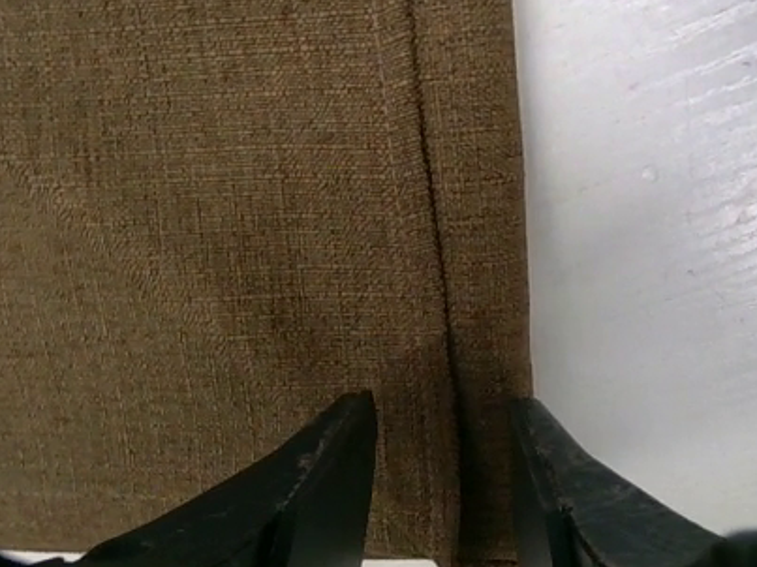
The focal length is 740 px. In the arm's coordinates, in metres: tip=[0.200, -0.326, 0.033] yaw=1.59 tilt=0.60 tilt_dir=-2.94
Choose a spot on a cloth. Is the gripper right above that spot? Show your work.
Cloth: at (192, 186)
Where the gripper would land: (448, 383)
Offset right in the image ≈ -0.055 m
Offset up in the image ≈ 0.043 m
Image right, in the arm's axes = (cos(yaw), sin(yaw)) = (cos(1.59), sin(1.59)) = (-0.019, 1.000)
Image up, in the arm's axes = (-sin(yaw), cos(yaw)) = (-1.000, -0.019)
Move = offset right × image right + offset up × image up = -0.055 × (-0.019, 1.000) + 0.043 × (-1.000, -0.019) = (-0.042, -0.056) m
New position = tip + move = (0.200, -0.326) + (-0.042, -0.056) = (0.158, -0.382) m
Length of the move = √((-0.042)² + (-0.056)²) = 0.070 m
Lined up (within 0.02 m)? 0.070 ≥ 0.02, so no
